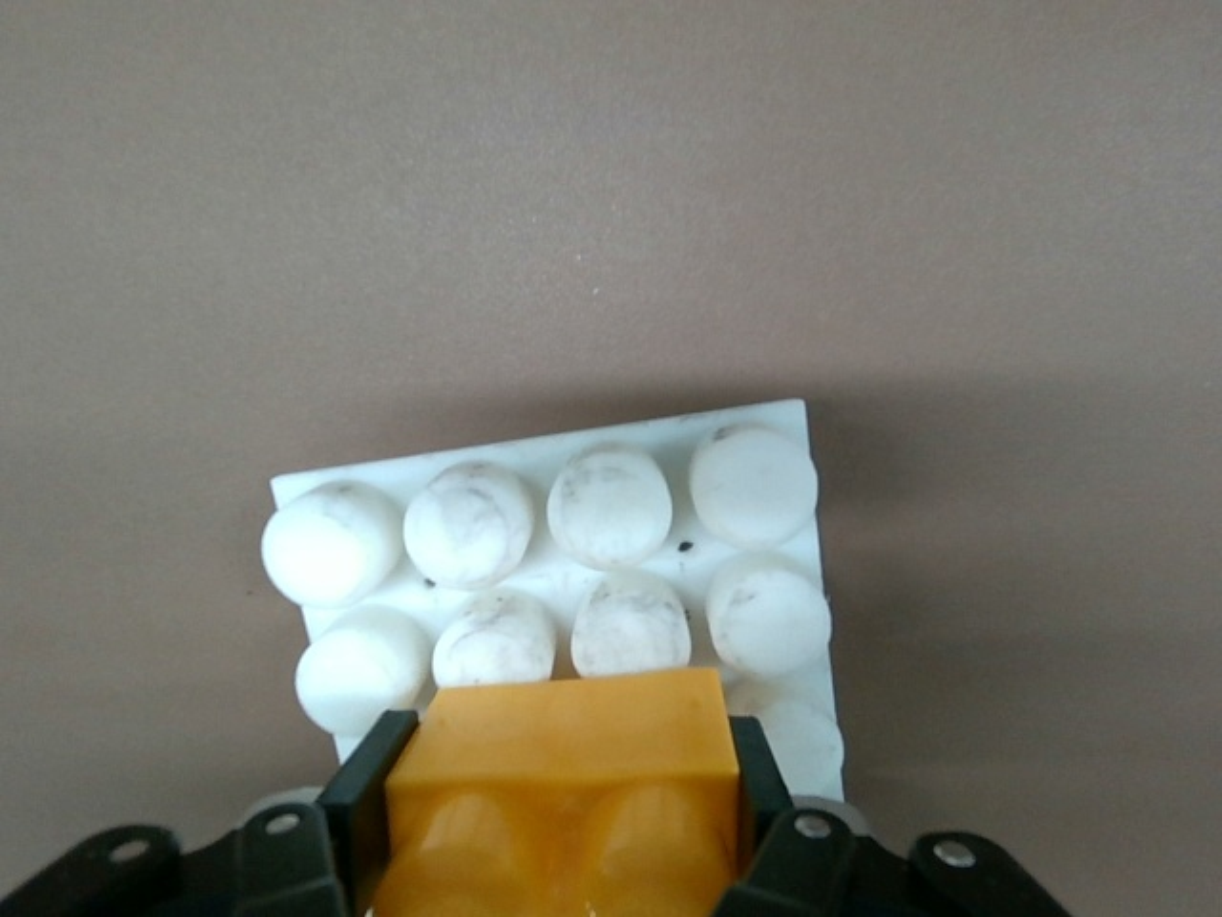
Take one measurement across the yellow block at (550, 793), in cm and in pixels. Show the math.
Real size ≈ 6.0 cm
Endpoints: (386, 793), (739, 793)
Apparent size = 739 − 386 = 353 px
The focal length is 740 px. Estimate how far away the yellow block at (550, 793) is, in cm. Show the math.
Distance from the camera = focal length × real size ÷ apparent size = 740 × 6.0 ÷ 353 = 12.6 cm
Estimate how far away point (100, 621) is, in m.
0.187
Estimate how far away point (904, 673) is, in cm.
19.0
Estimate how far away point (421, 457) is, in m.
0.175
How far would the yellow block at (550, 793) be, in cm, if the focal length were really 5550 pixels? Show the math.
Distance from the camera = focal length × real size ÷ apparent size = 5550 × 6.0 ÷ 353 = 94.3 cm
